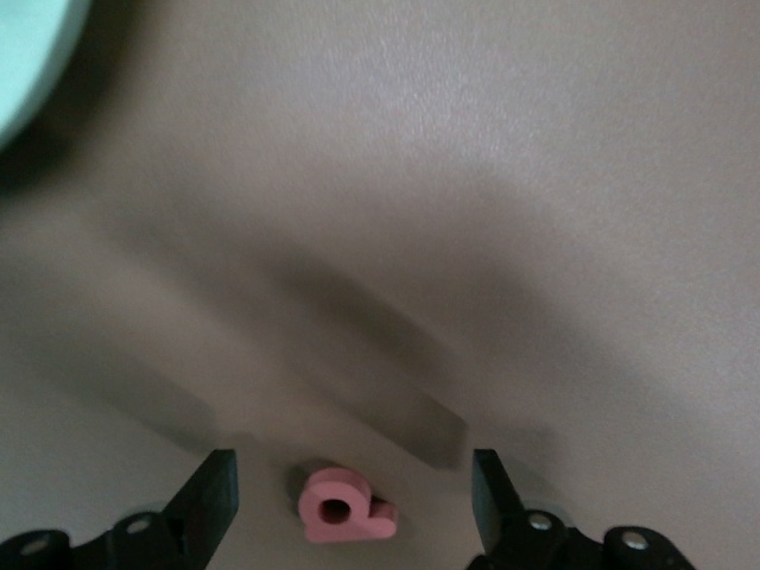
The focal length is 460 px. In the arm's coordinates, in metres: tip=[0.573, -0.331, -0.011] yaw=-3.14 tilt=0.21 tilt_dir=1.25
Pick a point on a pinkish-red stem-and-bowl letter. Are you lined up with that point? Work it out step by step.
Pinkish-red stem-and-bowl letter: at (344, 508)
Going straight down, the gripper lands at: (354, 464)
Error right in the picture ≈ -0.004 m
Error up in the picture ≈ -0.017 m
Picture right, in the arm's axes = (cos(yaw), sin(yaw)) = (cos(-3.14), sin(-3.14)) = (-1.000, -0.002)
Picture up, in the arm's axes = (-sin(yaw), cos(yaw)) = (0.002, -1.000)
Move = error right × picture right + error up × picture up = -0.004 × (-1.000, -0.002) + (-0.017) × (0.002, -1.000) = (0.004, 0.017) m
Goal = tip + move = (0.573, -0.331) + (0.004, 0.017) = (0.577, -0.314) m
Distance to move = √(0.004² + 0.017²) = 0.017 m
Lined up (within 0.02 m)? 0.017 < 0.02, so yes
